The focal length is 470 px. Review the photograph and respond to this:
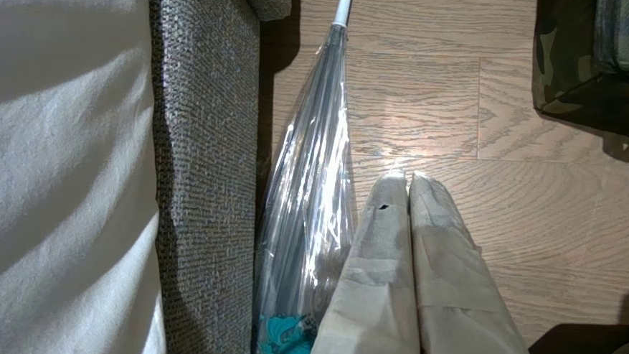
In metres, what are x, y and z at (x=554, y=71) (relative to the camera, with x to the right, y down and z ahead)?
(0.274, -0.121, 0.513)

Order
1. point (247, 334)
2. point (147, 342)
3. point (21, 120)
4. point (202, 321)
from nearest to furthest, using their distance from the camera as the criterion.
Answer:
point (21, 120) < point (147, 342) < point (202, 321) < point (247, 334)

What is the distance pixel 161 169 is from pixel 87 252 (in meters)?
0.093

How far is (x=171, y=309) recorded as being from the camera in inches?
11.69

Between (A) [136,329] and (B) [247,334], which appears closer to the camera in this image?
(A) [136,329]

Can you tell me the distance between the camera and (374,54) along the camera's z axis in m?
0.613

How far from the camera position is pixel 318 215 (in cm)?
54.5

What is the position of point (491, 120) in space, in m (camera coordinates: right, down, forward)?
(0.229, -0.073, 0.584)

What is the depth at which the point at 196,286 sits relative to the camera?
332mm

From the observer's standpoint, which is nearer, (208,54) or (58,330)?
(58,330)

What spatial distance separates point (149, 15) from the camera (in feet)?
0.981

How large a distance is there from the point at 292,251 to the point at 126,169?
30.6 centimetres

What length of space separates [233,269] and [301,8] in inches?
14.91

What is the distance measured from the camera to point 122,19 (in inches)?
9.86

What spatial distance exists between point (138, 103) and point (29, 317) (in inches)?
4.93

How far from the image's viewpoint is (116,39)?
246 mm

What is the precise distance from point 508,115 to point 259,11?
332 millimetres

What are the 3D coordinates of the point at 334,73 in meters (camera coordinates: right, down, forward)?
(0.027, -0.129, 0.594)

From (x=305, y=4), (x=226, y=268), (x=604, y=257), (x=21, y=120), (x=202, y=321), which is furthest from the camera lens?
(x=305, y=4)

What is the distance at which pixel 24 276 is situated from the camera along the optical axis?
0.179 metres

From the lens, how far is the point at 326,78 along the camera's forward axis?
1.942 ft

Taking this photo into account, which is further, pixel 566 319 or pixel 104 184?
pixel 566 319

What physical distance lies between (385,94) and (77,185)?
0.456 meters
